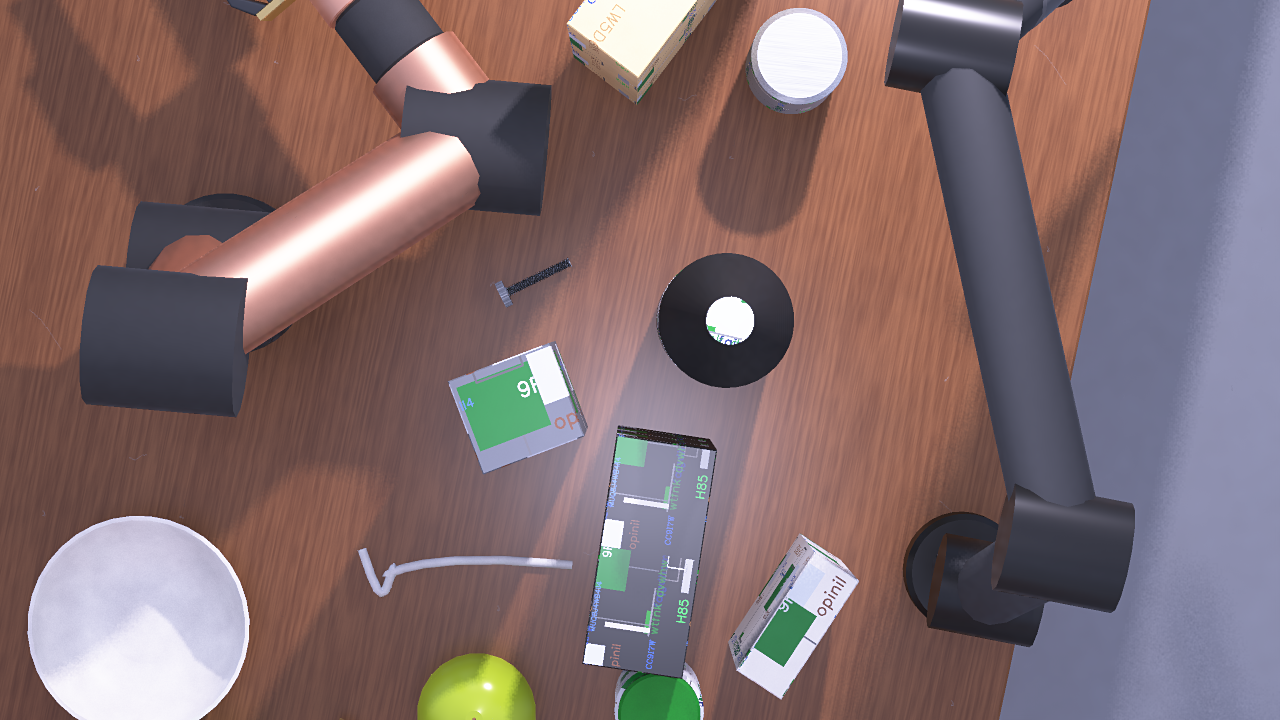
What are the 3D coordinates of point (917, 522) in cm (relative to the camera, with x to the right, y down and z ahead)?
(20.0, 11.7, 243.2)

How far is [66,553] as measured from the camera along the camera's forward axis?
239.2 cm

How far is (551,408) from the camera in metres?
2.23

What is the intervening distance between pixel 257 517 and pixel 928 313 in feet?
1.66

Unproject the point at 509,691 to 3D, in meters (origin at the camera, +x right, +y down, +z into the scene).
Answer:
(-0.091, 0.232, 2.366)

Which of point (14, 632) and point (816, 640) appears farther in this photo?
point (14, 632)

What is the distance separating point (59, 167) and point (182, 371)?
1.296ft

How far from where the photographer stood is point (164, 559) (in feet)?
7.95

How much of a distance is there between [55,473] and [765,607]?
0.53 meters

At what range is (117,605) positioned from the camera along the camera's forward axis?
2.43 meters

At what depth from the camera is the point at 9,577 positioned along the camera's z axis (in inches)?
95.69

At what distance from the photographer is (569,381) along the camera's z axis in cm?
238.8

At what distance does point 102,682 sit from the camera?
7.939 ft

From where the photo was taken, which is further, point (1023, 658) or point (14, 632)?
point (1023, 658)

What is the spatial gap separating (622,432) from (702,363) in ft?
0.43

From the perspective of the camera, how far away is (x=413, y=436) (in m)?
2.43

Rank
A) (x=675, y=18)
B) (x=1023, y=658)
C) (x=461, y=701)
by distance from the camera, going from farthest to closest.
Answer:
1. (x=1023, y=658)
2. (x=461, y=701)
3. (x=675, y=18)
